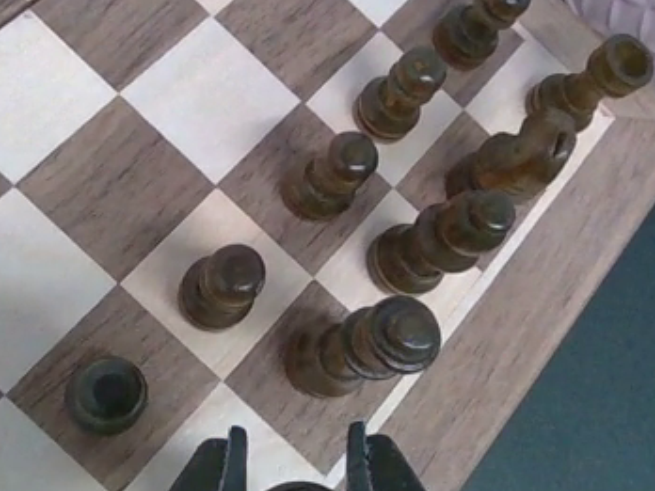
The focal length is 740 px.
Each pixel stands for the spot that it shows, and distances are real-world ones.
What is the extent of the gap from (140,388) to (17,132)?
0.214 ft

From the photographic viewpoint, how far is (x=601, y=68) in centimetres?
17.2

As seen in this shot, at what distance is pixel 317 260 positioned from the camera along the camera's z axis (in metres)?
0.167

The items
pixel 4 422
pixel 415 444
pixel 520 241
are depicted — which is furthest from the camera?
pixel 520 241

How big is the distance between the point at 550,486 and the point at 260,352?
3.65 inches

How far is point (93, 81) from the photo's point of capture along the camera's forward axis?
16.0 centimetres

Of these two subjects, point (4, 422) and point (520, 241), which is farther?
point (520, 241)

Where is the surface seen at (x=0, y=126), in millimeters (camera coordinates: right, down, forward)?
(-69, -25, 151)

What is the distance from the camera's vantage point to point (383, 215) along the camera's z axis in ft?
0.574

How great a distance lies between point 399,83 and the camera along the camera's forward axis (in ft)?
0.528

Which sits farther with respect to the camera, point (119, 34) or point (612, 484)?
point (612, 484)

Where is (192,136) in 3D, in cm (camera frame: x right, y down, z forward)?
(-3.0, -2.5, 16.5)

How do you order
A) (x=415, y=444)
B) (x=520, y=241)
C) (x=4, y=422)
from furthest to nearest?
1. (x=520, y=241)
2. (x=415, y=444)
3. (x=4, y=422)

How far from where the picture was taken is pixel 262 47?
17.5 centimetres

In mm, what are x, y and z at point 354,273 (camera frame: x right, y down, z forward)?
(6, 6, 169)

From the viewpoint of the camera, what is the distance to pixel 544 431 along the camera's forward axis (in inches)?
7.93

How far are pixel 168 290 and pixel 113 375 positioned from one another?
34mm

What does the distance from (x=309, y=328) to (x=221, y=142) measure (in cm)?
4.6

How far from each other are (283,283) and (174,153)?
38 millimetres

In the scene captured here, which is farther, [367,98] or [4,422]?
[367,98]

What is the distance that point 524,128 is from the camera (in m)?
0.157

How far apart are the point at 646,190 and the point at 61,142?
151 millimetres

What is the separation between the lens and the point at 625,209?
0.198 meters
